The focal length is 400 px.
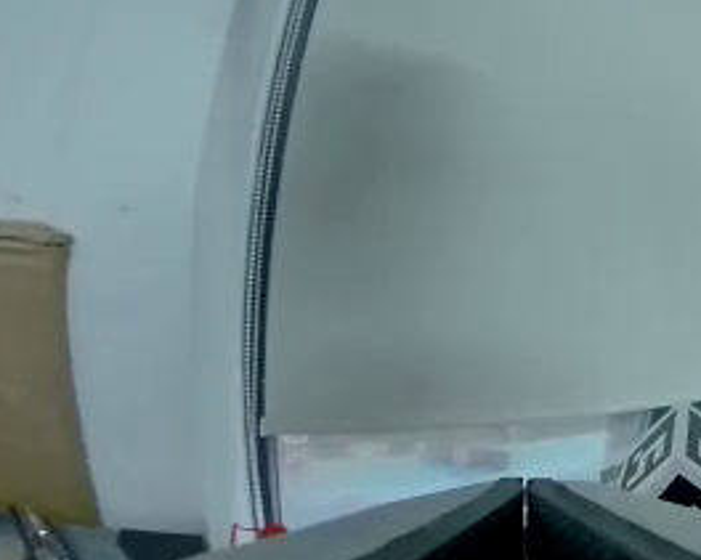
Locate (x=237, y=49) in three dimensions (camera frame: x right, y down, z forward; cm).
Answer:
(-10.3, -18.4, 32.5)

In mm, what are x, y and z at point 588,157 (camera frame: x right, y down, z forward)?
(349, -197, 525)

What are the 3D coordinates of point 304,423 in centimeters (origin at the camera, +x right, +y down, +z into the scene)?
(-6.8, 18.6, 54.1)

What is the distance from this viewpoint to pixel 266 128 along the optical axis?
0.496 meters

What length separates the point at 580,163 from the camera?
525 millimetres

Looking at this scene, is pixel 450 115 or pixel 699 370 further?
pixel 699 370

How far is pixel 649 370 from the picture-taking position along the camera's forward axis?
0.576 meters

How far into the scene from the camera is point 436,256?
0.527 meters

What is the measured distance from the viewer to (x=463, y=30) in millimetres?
494

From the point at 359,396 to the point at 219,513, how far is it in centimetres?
23.2

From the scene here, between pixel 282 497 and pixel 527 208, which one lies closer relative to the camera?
pixel 527 208

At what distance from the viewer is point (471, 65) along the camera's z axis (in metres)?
0.501

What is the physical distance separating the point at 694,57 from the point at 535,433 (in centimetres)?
97.5

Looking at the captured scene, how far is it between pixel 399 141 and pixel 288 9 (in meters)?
0.220

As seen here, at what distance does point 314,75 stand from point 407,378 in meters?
0.407

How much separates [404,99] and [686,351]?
0.693 m

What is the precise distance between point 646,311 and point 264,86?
683 mm

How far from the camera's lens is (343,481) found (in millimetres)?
849

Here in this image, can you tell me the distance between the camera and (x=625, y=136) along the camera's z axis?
525 millimetres

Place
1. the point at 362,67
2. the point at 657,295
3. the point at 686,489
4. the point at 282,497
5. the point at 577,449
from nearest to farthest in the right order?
the point at 686,489 → the point at 362,67 → the point at 657,295 → the point at 282,497 → the point at 577,449

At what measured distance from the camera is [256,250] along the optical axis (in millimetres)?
516

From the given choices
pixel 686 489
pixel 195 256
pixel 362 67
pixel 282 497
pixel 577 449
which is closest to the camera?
pixel 686 489

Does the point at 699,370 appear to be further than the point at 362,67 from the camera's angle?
Yes
